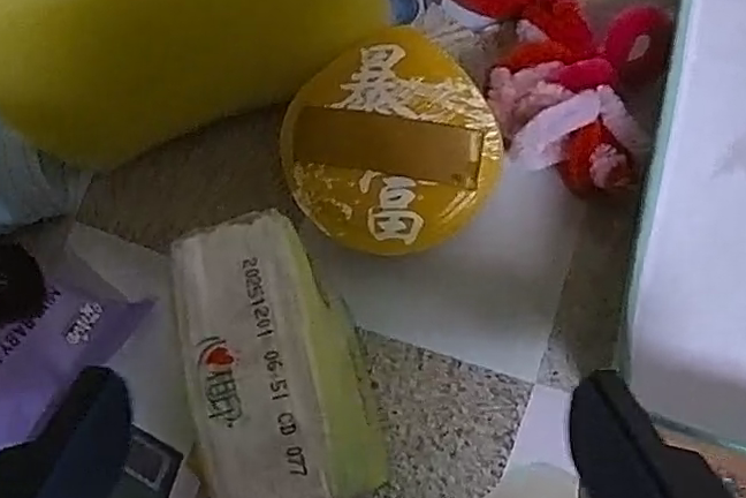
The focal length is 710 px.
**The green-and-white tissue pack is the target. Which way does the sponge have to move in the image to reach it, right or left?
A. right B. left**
A. right

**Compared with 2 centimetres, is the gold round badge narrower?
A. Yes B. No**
B. No

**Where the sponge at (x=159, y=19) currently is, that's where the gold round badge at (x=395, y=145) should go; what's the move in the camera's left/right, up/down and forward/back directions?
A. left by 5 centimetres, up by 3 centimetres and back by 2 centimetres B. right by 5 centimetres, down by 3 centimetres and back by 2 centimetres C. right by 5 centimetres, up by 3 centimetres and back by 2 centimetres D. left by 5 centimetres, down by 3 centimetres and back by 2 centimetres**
A. left by 5 centimetres, up by 3 centimetres and back by 2 centimetres

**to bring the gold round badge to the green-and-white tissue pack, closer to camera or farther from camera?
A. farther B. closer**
B. closer

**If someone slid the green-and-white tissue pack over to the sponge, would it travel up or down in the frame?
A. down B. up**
B. up

